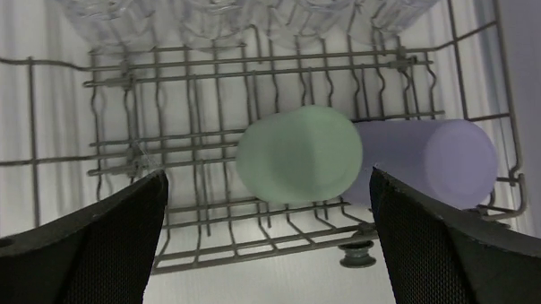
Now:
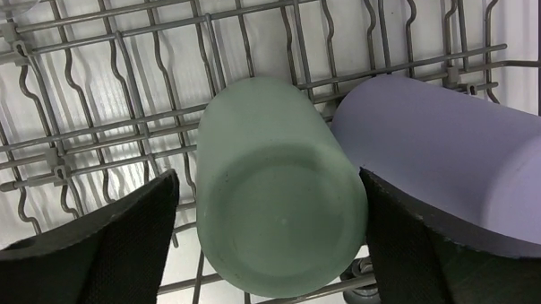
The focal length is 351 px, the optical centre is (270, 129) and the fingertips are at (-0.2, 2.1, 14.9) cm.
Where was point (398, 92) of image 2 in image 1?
[377, 126]
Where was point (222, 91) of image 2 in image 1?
[257, 121]
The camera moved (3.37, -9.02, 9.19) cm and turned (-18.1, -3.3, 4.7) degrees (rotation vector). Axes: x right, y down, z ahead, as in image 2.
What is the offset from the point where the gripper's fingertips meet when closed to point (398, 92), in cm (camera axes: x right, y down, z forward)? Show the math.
Match in image 1: (377, 126)
Lens distortion: small
With the camera's turn undone = (377, 126) rotated by (18.1, 3.3, -4.7) degrees = (401, -1)
Parallax in y = -1 - 92 = -93 px
Pixels from centre = -1 - 129 = -130 px
Depth = (focal length × move down - pixels from centre × move ahead) / parallax = (351 × (-9.02) - (-130) × 9.19) / (-93) = (-3166.02 - (-1194.7)) / (-93) = -1971.32 / (-93) = 21.2 cm
Right of the camera = (x - centre x) × depth / focal length = (398 - 270) × 21.2 / 351 = 7.7 cm
Down from the camera = (y - centre y) × depth / focal length = (92 - 129) × 21.2 / 351 = -2.2 cm
From the fingertips = (right, down, depth) - fingertips = (7.7, -2.2, 21.2) - (-0.2, 2.1, 14.9) = (7.9, -4.3, 6.3) cm
Between the fingers? no
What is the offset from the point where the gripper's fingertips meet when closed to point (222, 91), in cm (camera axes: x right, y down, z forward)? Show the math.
Match in image 1: (257, 121)
Lens distortion: small
With the camera's turn undone = (257, 121) rotated by (18.1, 3.3, -4.7) degrees = (272, 6)
Parallax in y = 6 - 91 = -85 px
Pixels from centre = 6 - 129 = -123 px
Depth = (focal length × move down - pixels from centre × move ahead) / parallax = (351 × (-9.02) - (-123) × 9.19) / (-85) = (-3166.02 - (-1130.37)) / (-85) = -2035.65 / (-85) = 23.9 cm
Right of the camera = (x - centre x) × depth / focal length = (222 - 270) × 23.9 / 351 = -3.3 cm
Down from the camera = (y - centre y) × depth / focal length = (91 - 129) × 23.9 / 351 = -2.6 cm
From the fingertips = (right, down, depth) - fingertips = (-3.3, -2.6, 23.9) - (-0.2, 2.1, 14.9) = (-3.1, -4.7, 9.0) cm
Between the fingers? no
